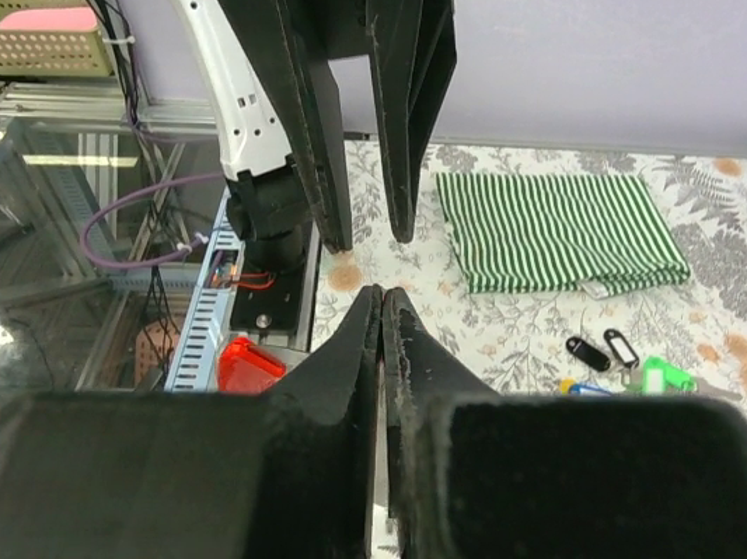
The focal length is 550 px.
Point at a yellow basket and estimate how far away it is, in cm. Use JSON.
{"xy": [18, 48], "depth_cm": 83.2}
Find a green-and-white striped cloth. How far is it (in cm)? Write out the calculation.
Pixel: (558, 234)
Opposite edges: (449, 233), (672, 236)
Apparent span = √((672 - 449)² + (236 - 233)²) = 223 px
Actual span ≈ 27.5 cm
Distance = focal length · actual span / apparent span = 550 · 27.5 / 223 = 67.8 cm
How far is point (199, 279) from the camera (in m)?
0.609
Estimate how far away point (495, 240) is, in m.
0.659
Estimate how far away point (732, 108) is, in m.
0.830
